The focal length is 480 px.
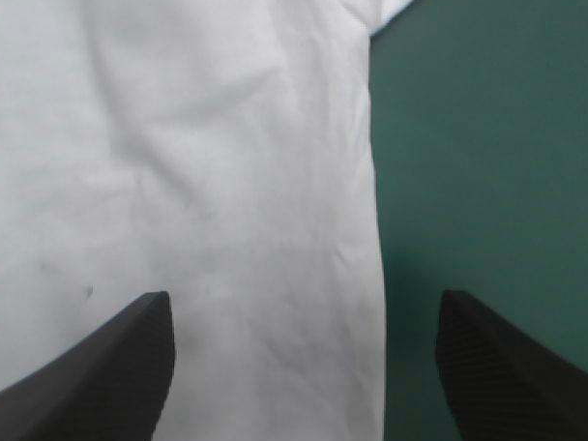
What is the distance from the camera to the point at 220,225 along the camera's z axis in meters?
0.15

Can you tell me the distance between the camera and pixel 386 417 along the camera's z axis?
158 mm

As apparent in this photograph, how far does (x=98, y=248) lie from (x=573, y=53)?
0.534ft

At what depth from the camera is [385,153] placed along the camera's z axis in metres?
0.15

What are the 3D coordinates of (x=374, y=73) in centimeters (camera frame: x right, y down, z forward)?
(2.6, -4.7, 15.1)

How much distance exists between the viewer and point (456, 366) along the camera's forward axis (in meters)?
0.11

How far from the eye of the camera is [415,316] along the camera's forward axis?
0.16 m

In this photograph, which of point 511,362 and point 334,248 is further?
point 334,248

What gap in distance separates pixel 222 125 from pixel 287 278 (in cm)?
5.3

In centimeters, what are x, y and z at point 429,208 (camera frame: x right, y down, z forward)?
(4.4, -0.4, 15.4)

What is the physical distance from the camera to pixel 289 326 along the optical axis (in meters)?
0.15

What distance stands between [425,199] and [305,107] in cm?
4.9

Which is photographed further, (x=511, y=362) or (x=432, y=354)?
(x=432, y=354)

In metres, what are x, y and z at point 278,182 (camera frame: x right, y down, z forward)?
(-0.005, -0.012, 0.153)

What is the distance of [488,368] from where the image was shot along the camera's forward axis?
0.09 meters

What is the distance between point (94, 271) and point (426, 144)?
0.11 meters

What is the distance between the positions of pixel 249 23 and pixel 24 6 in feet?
0.23

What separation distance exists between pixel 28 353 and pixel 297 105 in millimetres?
113

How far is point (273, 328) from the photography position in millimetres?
155

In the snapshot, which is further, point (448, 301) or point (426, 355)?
point (426, 355)

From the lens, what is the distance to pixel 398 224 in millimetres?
154
